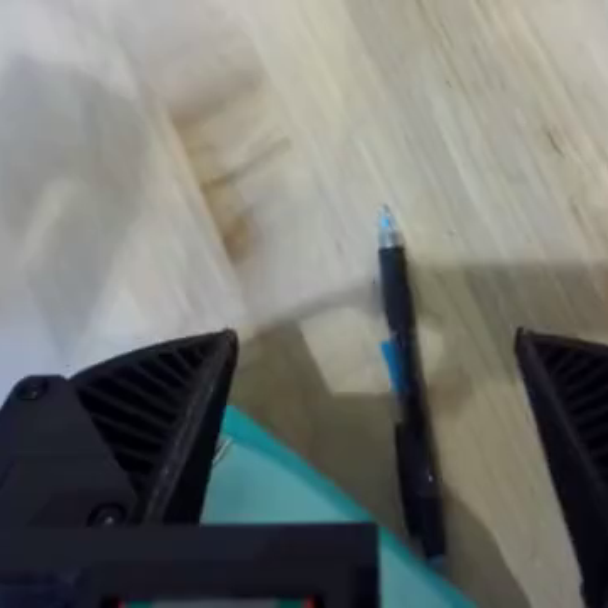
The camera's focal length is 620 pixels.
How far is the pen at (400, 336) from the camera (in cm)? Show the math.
Real size ≈ 14.7 cm
Endpoints: (384, 206), (428, 560)
Size in pixels = √((428 − 384)² + (560 − 206)²) = 357 px
Distance from the camera = focal length × real size / size in pixels = 620 × 14.7 / 357 = 25.5 cm
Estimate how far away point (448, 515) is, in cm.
25.8
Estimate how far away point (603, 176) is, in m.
0.252
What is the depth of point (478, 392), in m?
0.257
